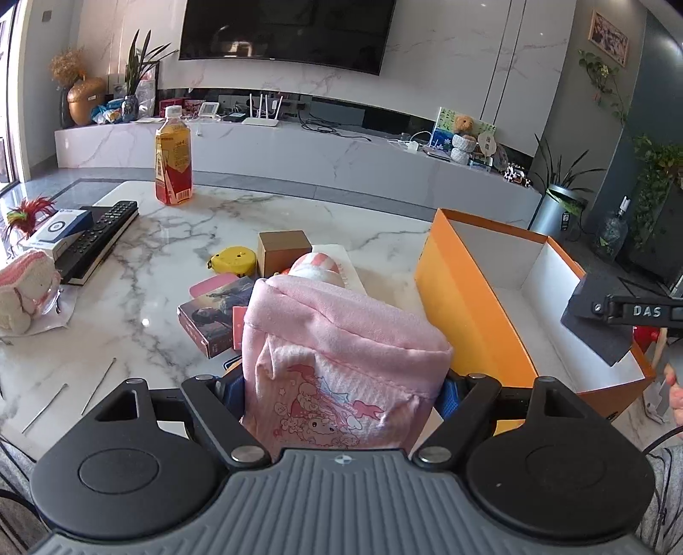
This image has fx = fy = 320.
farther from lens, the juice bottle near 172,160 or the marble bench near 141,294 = The juice bottle
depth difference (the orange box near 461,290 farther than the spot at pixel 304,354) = 21.6 cm
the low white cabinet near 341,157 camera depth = 163.6 cm
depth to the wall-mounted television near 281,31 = 131.6 cm
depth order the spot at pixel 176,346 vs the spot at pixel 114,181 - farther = The spot at pixel 114,181
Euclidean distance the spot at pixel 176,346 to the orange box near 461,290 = 30.6 cm
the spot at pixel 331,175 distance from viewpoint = 169.7 cm
